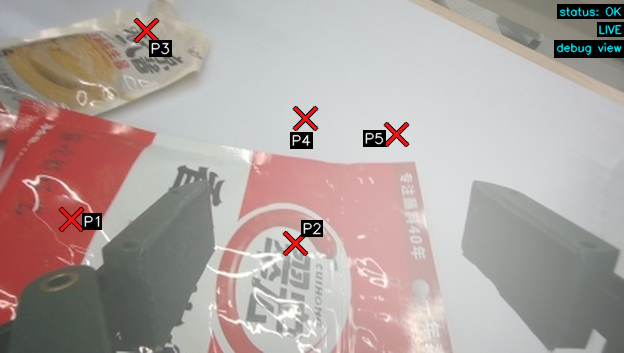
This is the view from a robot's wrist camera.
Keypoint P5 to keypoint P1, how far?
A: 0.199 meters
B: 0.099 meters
A
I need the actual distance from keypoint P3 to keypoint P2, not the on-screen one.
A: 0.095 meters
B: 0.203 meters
B
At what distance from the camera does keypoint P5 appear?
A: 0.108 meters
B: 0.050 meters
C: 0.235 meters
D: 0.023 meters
C
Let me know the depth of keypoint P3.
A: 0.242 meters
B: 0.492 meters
A
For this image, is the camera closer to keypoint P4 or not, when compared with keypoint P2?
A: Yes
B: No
B
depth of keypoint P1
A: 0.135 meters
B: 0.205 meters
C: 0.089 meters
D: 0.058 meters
A
